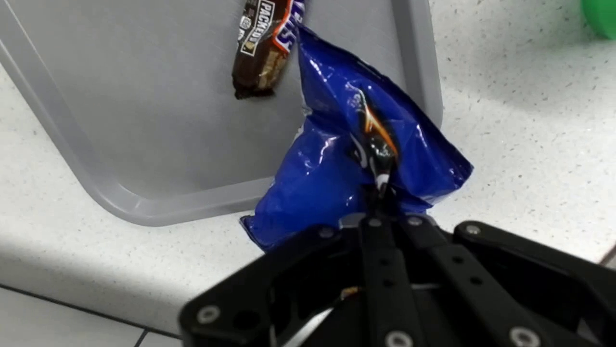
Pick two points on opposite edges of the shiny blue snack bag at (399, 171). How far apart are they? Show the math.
True size ~ 7.3 cm
Edges: (294, 141), (457, 188)
Size in pixels = sqrt((457 - 294)**2 + (188 - 141)**2) = 170 px
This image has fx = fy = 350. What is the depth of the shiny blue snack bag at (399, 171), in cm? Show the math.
Distance = focal length * true size / size in pixels = 350 * 7.3 / 170 = 15.0 cm
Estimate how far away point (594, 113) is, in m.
0.24
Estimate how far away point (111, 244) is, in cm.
36.4
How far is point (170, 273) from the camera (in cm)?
37.3
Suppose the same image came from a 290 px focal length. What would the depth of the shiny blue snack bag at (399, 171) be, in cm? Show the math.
Distance = focal length * true size / size in pixels = 290 * 7.3 / 170 = 12.5 cm
